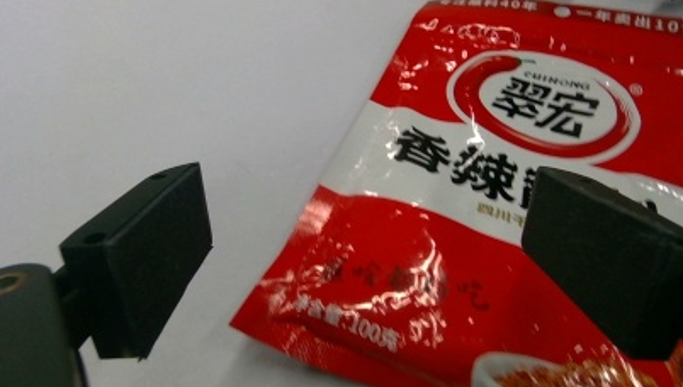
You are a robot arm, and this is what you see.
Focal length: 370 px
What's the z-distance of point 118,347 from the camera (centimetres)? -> 6.8 centimetres
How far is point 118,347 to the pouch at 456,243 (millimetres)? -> 108 millimetres
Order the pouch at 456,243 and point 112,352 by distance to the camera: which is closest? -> Point 112,352
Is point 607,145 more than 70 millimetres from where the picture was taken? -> Yes
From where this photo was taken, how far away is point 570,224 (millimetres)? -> 84 millimetres
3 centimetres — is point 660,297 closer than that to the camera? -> No
